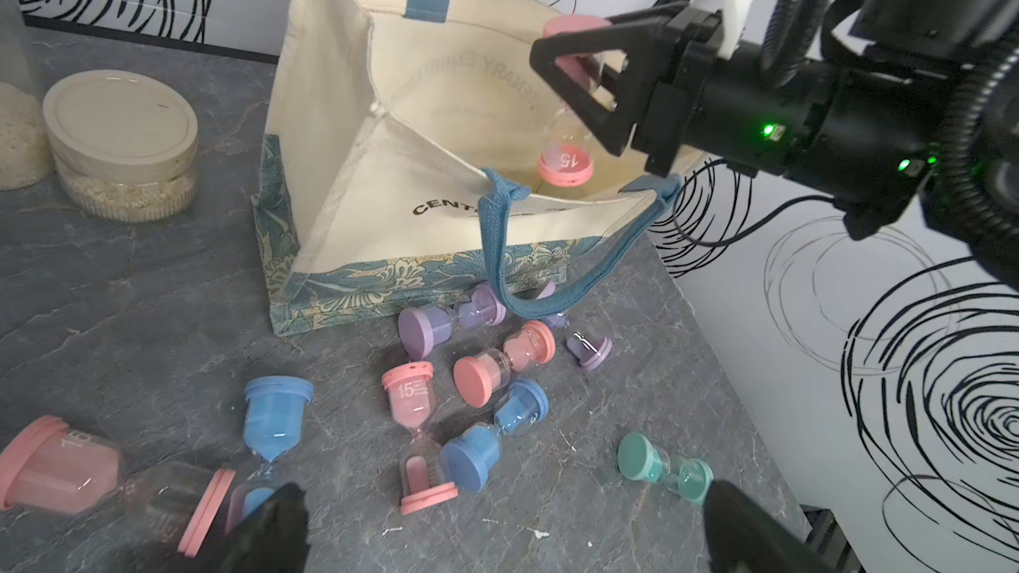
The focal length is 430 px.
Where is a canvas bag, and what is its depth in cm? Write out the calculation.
Pixel: (412, 103)
Endpoints: (266, 126), (666, 206)
Apparent span = sqrt((666 - 266)^2 + (206 - 126)^2) = 408 px
Actual span ≈ 30.8 cm
Distance from the camera = focal length * actual span / apparent span = 430 * 30.8 / 408 = 32.5 cm
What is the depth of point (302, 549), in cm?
9.3
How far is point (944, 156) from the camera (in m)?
0.181
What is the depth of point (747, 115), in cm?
21.5
